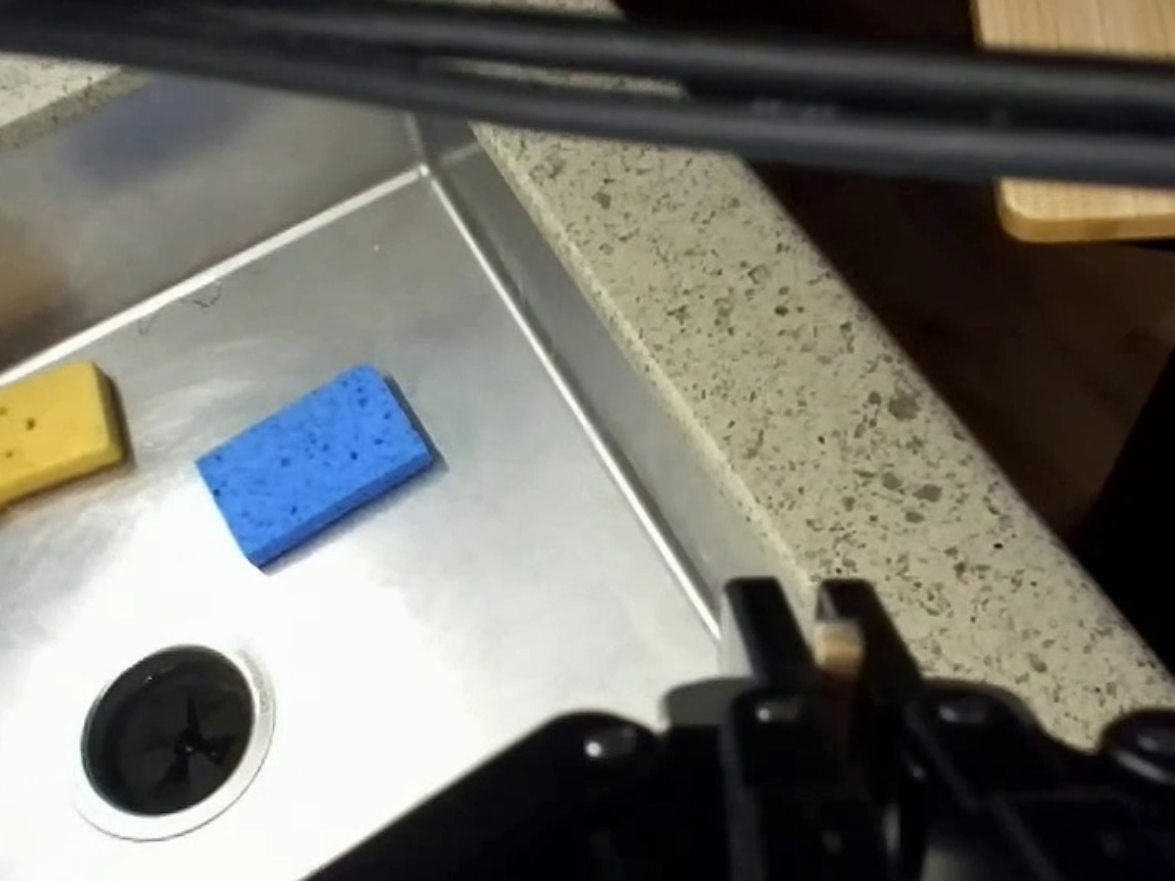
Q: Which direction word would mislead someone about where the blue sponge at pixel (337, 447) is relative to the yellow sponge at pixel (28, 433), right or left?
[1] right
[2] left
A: [2]
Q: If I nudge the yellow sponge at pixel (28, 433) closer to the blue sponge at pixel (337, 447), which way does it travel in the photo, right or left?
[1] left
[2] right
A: [2]
